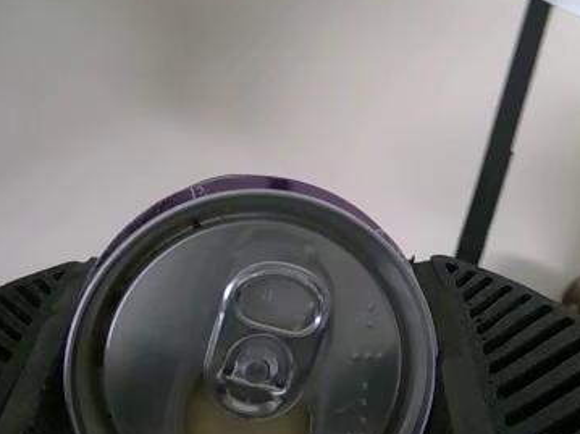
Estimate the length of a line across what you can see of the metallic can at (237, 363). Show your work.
Real size ≈ 5.3 cm
Edges: (65, 363), (433, 363)
Size in the image = 433 − 65 = 368 px
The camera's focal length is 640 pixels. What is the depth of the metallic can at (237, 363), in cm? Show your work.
Depth = focal length × real size ÷ size in the image = 640 × 5.3 ÷ 368 = 9.2 cm
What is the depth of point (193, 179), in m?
0.39
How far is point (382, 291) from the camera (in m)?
0.10
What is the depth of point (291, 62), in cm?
41.1
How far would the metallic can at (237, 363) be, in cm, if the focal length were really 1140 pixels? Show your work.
Depth = focal length × real size ÷ size in the image = 1140 × 5.3 ÷ 368 = 16.4 cm
